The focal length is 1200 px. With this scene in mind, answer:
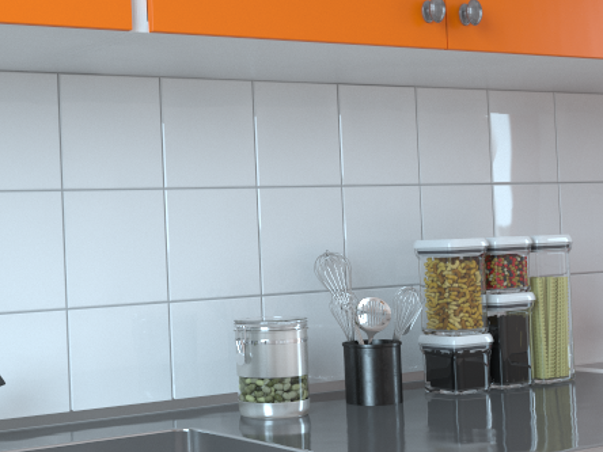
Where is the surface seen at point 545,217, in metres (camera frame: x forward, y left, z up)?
(2.51, -0.48, 0.02)

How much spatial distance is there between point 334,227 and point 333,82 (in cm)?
26

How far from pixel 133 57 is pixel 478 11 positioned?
525mm

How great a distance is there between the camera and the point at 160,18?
1556 mm

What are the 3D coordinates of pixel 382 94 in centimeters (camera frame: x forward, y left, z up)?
(226, -15, 24)

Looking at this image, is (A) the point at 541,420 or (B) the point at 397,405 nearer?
(A) the point at 541,420

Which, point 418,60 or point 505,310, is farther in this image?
point 505,310

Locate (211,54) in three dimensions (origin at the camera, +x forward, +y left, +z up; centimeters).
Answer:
(178, 13, 25)

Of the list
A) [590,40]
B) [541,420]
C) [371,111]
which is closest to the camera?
[541,420]

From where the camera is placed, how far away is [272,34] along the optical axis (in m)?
1.67

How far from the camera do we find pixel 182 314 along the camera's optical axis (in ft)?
6.51

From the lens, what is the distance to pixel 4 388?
1.78 metres

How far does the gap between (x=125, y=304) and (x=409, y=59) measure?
23.5 inches

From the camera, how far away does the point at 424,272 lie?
2.11 m

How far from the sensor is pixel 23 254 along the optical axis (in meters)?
1.81

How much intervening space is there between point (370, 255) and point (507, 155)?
15.9 inches

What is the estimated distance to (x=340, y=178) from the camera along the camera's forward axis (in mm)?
2196

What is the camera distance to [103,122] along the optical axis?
190 cm

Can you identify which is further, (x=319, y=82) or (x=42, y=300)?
(x=319, y=82)

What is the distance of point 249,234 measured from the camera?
207 centimetres

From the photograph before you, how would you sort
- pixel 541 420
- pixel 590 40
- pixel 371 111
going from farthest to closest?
pixel 371 111
pixel 590 40
pixel 541 420

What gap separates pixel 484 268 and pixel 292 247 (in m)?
0.32

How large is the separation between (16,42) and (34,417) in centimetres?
59
